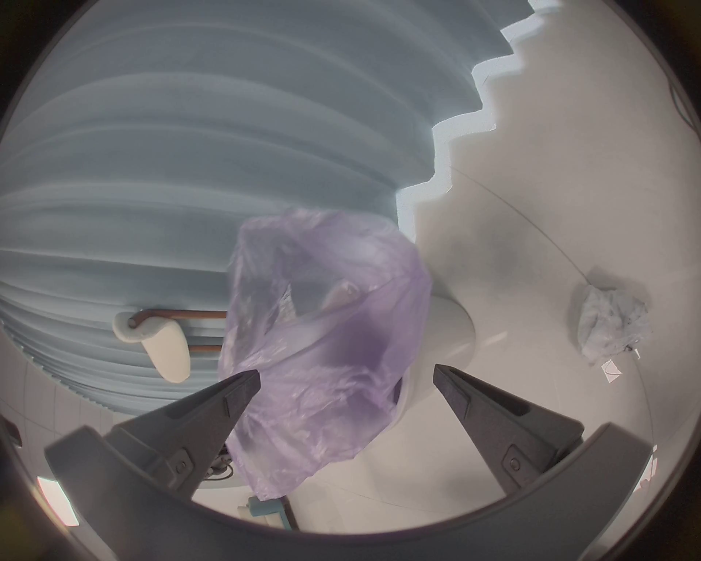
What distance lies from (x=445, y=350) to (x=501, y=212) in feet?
0.832

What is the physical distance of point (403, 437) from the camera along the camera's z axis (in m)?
0.415

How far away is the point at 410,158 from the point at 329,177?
0.176m

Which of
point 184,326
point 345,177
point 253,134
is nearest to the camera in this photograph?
point 253,134

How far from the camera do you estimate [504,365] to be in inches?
9.75

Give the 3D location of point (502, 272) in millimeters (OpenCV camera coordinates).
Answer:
(258, -15, 264)

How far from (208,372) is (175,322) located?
500mm

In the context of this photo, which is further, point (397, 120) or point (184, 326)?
point (184, 326)

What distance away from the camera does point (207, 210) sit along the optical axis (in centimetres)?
35.9

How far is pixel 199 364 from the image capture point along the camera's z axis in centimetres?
73.4

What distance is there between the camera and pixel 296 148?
30.8 centimetres

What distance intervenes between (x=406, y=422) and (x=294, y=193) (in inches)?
23.76

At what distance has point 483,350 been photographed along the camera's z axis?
11.23 inches

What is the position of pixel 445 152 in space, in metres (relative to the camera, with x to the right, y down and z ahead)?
(0.221, -0.294, 0.351)

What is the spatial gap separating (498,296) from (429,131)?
0.375 meters

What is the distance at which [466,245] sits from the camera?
323 mm

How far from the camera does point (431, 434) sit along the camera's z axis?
35.0cm

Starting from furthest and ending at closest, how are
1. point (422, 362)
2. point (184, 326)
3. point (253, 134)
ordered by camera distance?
point (184, 326), point (253, 134), point (422, 362)

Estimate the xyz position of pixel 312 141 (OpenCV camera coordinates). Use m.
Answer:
(-0.068, -0.257, 0.298)

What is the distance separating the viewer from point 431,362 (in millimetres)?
199

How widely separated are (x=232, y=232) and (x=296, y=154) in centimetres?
24.0

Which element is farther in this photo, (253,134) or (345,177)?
(345,177)

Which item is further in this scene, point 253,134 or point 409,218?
point 409,218
